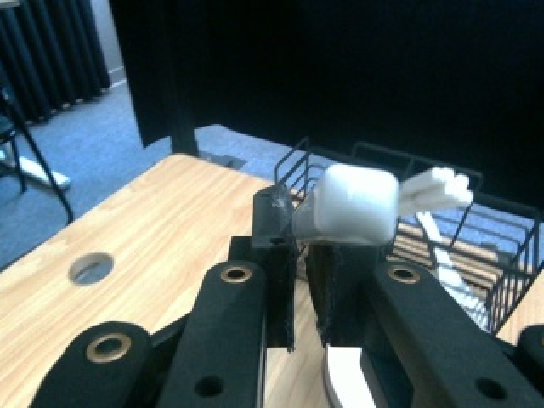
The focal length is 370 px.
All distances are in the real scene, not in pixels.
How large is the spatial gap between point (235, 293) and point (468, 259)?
16.98 inches

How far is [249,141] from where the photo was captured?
1875mm

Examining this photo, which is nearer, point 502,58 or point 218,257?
point 218,257

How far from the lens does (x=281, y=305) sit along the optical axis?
0.268 ft

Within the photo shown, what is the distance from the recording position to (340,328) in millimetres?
82

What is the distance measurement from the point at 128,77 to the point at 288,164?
761 millimetres

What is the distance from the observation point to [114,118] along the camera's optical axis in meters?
2.08

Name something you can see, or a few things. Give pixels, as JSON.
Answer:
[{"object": "basket", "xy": [447, 247]}, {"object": "spoon", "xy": [349, 204]}]

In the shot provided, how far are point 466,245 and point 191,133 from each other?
1309mm

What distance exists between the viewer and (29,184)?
1.57 metres

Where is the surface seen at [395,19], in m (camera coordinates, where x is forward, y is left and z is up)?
(1.032, -0.342, 0.514)

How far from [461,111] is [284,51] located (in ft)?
1.93

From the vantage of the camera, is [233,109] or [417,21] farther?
[233,109]

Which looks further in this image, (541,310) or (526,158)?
(526,158)

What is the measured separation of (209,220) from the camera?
19.12 inches

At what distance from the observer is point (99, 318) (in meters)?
0.37

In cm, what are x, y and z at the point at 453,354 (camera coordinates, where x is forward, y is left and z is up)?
(5.4, -2.6, -2.2)

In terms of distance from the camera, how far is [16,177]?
5.286 ft
